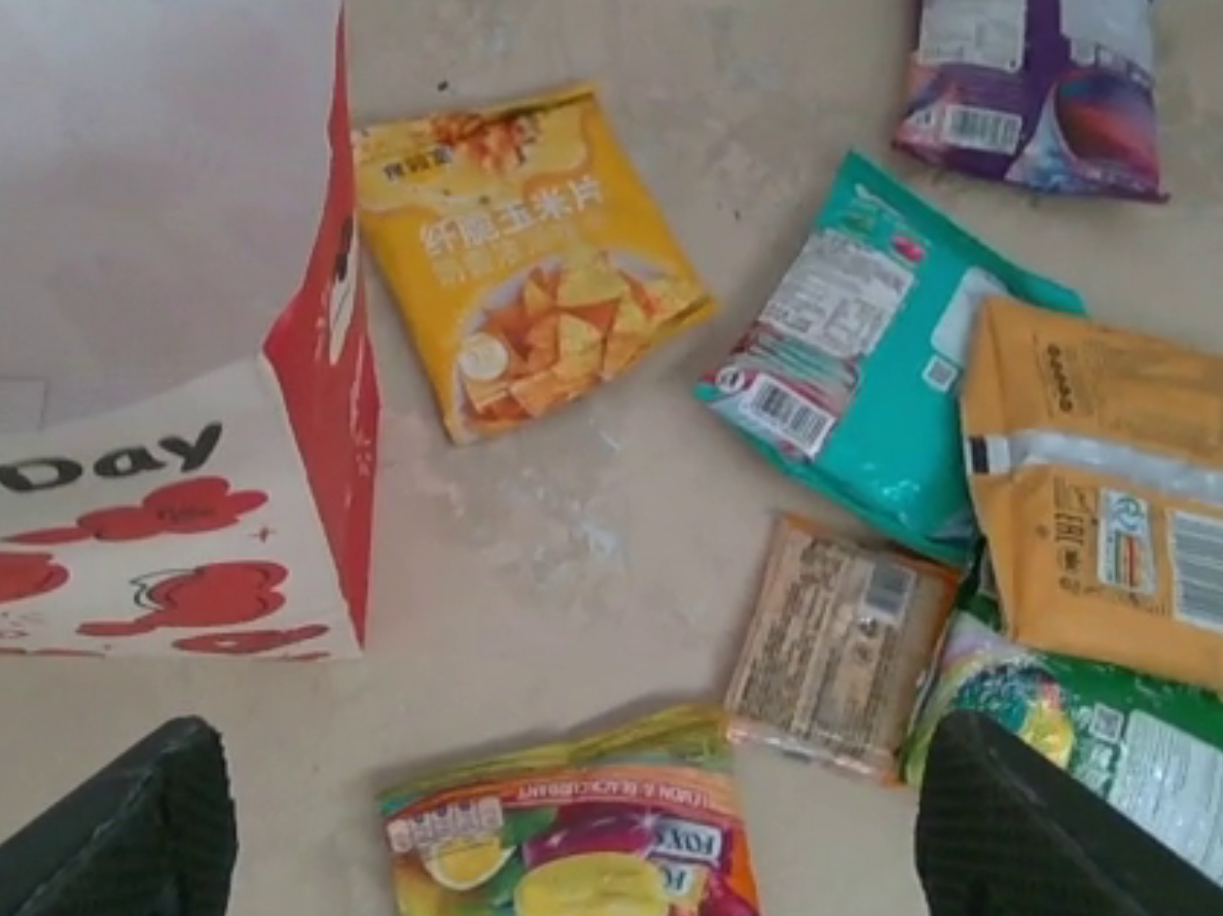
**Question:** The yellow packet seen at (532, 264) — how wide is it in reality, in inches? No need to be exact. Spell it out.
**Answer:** Five inches.

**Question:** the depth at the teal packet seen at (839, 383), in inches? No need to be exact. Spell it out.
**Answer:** Eighteen inches.

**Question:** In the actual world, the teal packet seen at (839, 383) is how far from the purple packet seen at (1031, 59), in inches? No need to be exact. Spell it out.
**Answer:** Eight inches.

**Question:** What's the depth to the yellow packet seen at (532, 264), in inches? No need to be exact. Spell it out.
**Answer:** Twenty inches.

